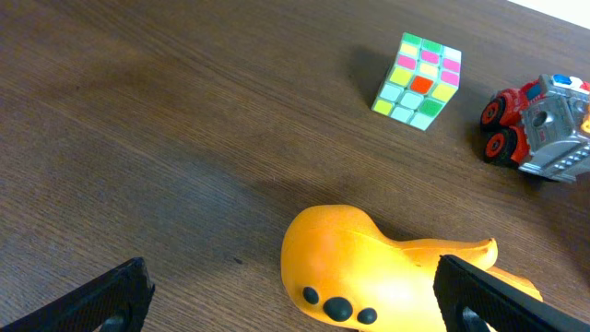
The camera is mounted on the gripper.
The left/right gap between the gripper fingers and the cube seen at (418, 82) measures 4.1 inches to the right.
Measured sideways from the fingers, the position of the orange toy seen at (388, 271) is 1.8 inches to the right.
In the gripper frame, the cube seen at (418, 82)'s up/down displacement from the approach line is 1.0 inches up.
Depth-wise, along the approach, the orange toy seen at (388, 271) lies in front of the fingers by 1.5 inches.
